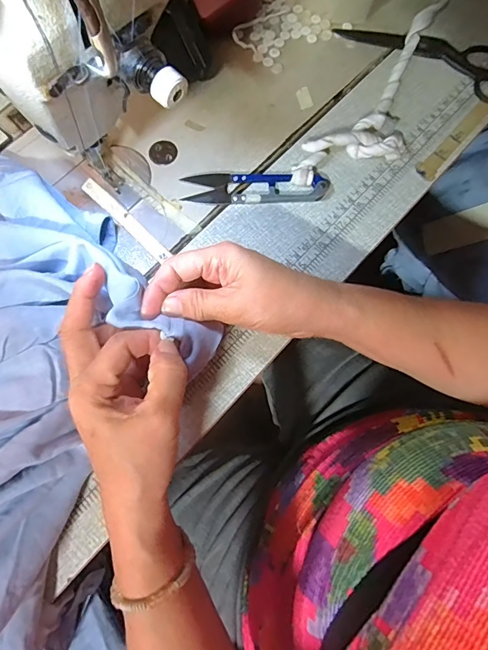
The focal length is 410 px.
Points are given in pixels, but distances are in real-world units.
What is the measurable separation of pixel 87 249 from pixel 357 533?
276 mm

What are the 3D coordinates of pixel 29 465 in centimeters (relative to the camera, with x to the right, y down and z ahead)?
(-12.7, 8.2, 24.4)

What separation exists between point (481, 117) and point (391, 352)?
0.249 meters

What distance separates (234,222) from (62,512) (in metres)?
0.240

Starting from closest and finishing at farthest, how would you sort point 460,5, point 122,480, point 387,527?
point 122,480 → point 387,527 → point 460,5

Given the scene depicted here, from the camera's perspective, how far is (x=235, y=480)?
1.606 feet

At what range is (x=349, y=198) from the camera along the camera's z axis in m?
0.342

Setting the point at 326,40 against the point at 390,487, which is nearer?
the point at 390,487

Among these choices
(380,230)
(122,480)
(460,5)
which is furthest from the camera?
(460,5)

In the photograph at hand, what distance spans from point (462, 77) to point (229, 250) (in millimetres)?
305

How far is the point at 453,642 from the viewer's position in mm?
220

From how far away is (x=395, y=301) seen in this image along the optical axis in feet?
0.929

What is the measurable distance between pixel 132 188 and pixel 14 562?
0.890 ft

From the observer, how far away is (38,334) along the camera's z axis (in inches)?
10.30

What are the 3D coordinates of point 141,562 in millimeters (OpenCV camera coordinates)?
(-59, 133, 244)

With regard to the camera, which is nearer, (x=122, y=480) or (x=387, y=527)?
(x=122, y=480)

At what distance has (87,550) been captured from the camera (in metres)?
0.283

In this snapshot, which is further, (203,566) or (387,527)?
(203,566)

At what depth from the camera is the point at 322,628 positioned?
1.027 feet

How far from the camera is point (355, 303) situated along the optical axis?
0.882 feet

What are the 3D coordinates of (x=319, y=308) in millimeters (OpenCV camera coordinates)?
(48, -12, 260)

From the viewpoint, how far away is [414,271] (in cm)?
59.9

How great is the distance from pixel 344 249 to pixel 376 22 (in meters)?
0.249
